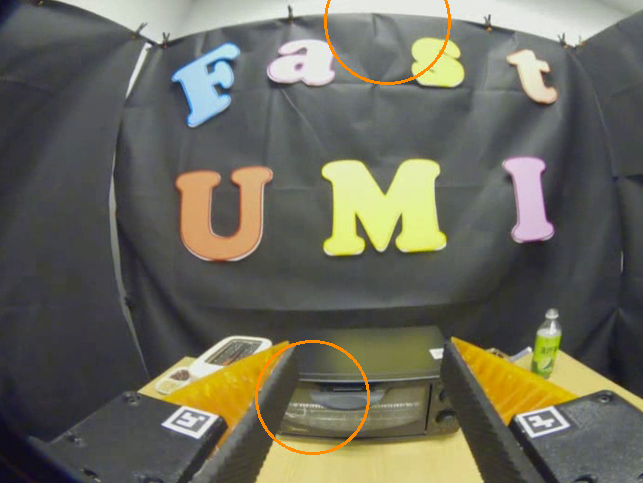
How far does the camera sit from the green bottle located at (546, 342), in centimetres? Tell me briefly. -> 49.3 cm from the camera.
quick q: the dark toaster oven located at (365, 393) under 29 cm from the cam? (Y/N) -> N
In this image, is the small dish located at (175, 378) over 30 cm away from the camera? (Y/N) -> Y
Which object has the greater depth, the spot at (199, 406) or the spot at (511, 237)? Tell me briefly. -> The spot at (511, 237), I'd say.
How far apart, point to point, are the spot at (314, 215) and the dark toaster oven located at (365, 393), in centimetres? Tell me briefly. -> 57.1 cm
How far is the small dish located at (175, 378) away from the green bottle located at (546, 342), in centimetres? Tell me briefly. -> The distance is about 88.3 cm.
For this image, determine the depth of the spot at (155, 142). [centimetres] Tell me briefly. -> Its depth is about 84.7 cm.
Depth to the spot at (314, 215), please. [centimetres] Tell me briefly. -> About 84.7 cm.
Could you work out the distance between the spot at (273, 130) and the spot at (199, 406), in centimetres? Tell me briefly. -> About 90.1 cm, straight-line.
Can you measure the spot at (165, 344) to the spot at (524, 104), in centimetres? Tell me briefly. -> Around 158.6 cm.
